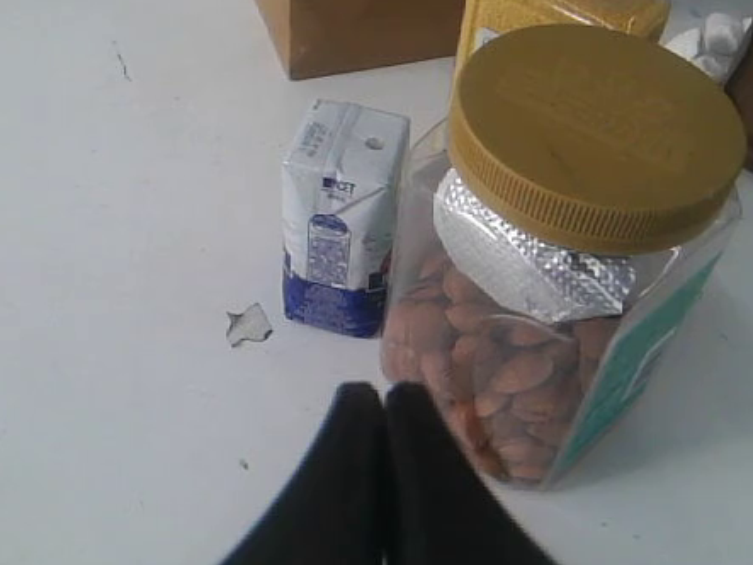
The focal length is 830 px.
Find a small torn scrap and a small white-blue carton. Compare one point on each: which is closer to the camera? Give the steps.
Small torn scrap: pixel (245, 322), depth ≈ 38.5 cm
Small white-blue carton: pixel (342, 215), depth ≈ 32.7 cm
Compare the depths: 32.7 < 38.5
Answer: small white-blue carton
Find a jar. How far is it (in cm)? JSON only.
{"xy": [577, 240], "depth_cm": 24.5}
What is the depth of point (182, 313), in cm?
38.5
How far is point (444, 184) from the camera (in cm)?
27.5
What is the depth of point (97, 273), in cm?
39.8
